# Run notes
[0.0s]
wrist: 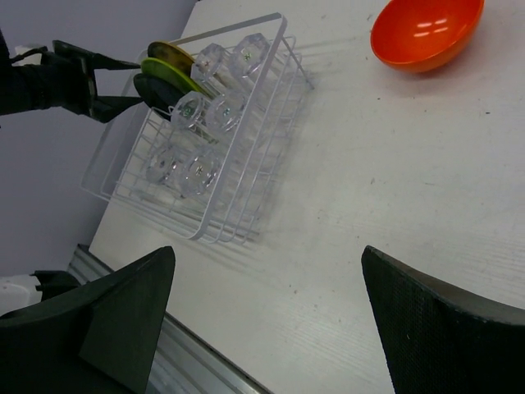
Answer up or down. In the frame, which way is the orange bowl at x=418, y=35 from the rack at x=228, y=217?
Up.

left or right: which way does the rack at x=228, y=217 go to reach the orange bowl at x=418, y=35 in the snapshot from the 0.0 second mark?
Right.

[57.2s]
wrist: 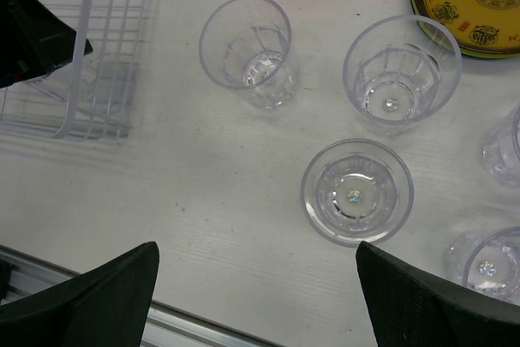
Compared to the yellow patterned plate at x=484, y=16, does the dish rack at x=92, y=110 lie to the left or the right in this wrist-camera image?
Left.

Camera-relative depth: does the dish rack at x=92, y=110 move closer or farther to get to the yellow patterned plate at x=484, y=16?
Closer.

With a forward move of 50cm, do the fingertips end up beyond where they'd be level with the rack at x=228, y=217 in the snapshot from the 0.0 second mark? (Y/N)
Y.

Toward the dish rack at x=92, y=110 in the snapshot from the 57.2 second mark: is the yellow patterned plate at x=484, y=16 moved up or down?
Down.

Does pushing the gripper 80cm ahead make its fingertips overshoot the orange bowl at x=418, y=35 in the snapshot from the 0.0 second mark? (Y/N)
Y.

